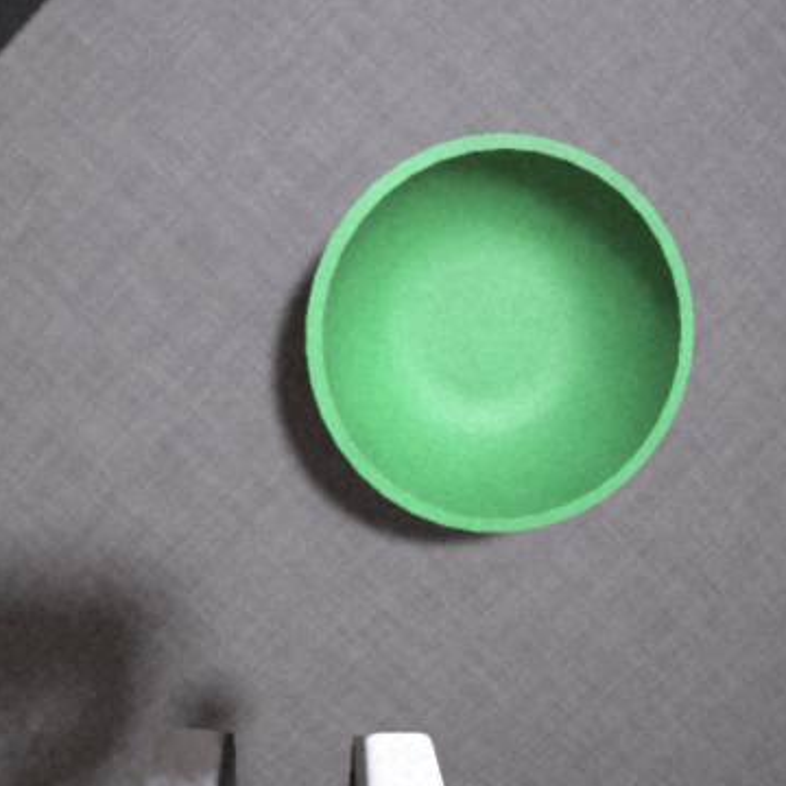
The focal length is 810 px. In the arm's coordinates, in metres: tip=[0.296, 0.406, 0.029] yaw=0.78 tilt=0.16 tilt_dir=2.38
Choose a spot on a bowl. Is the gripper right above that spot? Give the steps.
Bowl: pixel (498, 332)
Going straight down, the gripper lands at: (303, 486)
Error right in the picture: about 0.044 m
Error up in the picture: about 0.038 m
Picture right, in the arm's axes = (cos(yaw), sin(yaw)) = (cos(0.78), sin(0.78)) = (0.711, 0.703)
Picture up, in the arm's axes = (-sin(yaw), cos(yaw)) = (-0.703, 0.711)
Move = error right * picture right + error up * picture up = 0.044 * (0.711, 0.703) + 0.038 * (-0.703, 0.711) = (0.005, 0.058) m
New position = tip + move = (0.296, 0.406) + (0.005, 0.058) = (0.301, 0.464) m
Length of the move = sqrt(0.005^2 + 0.058^2) = 0.058 m
Lined up (within 0.02 m)? 0.058 >= 0.02, so no
